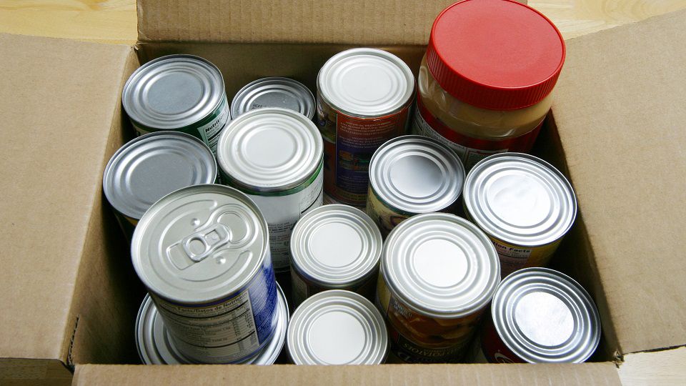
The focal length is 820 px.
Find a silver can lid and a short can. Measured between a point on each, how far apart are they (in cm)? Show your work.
Silver can lid: pixel (168, 353), depth ≈ 52.8 cm
Short can: pixel (209, 271), depth ≈ 45.4 cm
Gap across the image ≈ 7.1 cm
Depth gap = 52.8 − 45.4 = 7.4 cm
Straight-line distance = √(gap across the image² + depth gap²) = √(7.1² + 7.4²) = 10.3 cm
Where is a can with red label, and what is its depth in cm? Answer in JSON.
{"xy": [359, 115], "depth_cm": 56.2}
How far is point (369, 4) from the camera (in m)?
0.611
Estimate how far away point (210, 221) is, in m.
0.472
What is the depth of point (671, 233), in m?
0.509
